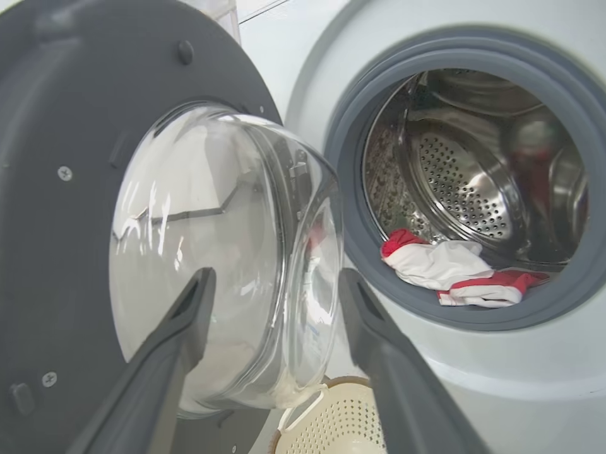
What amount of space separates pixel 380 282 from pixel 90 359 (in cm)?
36.8

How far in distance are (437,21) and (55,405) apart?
368 millimetres

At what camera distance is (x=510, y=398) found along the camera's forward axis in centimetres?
34.7

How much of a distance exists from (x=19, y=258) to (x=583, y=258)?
1.231 ft

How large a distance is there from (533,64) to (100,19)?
0.283 metres

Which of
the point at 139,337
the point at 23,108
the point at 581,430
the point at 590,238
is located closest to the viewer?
the point at 23,108

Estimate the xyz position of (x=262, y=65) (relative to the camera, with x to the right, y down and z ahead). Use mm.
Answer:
(-55, -216, 406)

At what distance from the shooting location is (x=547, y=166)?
539mm

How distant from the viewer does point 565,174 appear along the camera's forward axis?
0.515 m

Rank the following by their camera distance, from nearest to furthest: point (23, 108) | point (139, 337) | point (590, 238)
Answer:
point (23, 108) < point (139, 337) < point (590, 238)

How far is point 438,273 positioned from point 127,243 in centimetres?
38.4

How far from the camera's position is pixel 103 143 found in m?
0.154

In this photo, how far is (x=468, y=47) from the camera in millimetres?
255

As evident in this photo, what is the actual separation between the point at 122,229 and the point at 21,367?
0.261 ft

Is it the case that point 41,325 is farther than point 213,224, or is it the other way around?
point 213,224

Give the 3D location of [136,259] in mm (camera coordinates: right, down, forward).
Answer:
(-98, 19, 170)

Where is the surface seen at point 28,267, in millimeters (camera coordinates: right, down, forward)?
(-124, 18, 123)

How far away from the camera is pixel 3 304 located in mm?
115

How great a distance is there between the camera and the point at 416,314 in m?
0.424

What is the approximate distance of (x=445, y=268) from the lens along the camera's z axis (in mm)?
428

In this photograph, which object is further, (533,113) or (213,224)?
(533,113)

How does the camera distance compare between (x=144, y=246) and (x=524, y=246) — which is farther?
(x=524, y=246)

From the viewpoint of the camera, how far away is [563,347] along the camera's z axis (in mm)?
302
